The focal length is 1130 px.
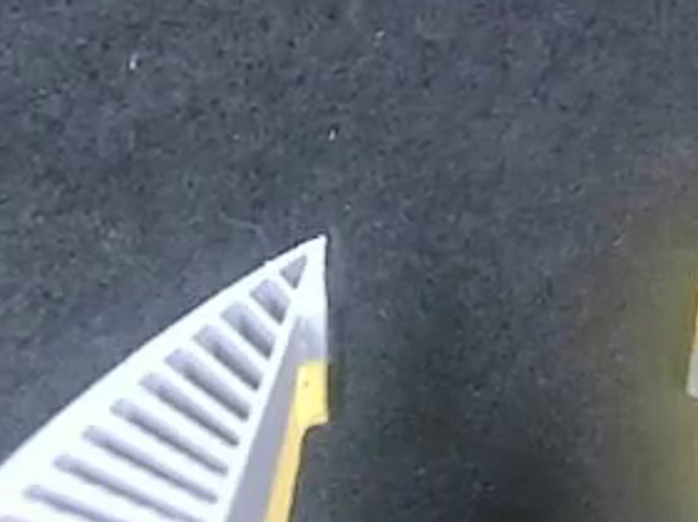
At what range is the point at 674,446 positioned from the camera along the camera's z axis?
166 millimetres

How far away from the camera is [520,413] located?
164mm

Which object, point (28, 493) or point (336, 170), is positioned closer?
point (28, 493)

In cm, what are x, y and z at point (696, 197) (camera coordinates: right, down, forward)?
(5.2, -0.9, 16.5)

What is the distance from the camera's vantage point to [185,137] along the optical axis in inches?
6.23

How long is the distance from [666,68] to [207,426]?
3.76 inches

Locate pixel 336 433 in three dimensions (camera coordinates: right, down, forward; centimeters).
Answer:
(-0.2, 2.4, 16.2)

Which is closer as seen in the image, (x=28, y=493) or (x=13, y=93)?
(x=28, y=493)

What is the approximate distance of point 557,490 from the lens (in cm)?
16.5

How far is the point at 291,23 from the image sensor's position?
0.159m

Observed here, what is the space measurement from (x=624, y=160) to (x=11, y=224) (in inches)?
3.40

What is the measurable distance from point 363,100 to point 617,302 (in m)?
0.047

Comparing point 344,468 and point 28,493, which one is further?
point 344,468

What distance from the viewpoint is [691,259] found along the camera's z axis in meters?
0.165

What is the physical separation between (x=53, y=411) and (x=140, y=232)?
26mm

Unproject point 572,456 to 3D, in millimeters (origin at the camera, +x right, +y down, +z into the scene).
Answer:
(32, 28, 165)

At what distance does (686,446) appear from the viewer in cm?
16.6

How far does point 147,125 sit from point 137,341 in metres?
0.029

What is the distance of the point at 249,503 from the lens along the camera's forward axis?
0.096m

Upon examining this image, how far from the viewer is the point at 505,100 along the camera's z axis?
0.162 metres

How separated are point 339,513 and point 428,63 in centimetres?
6.4
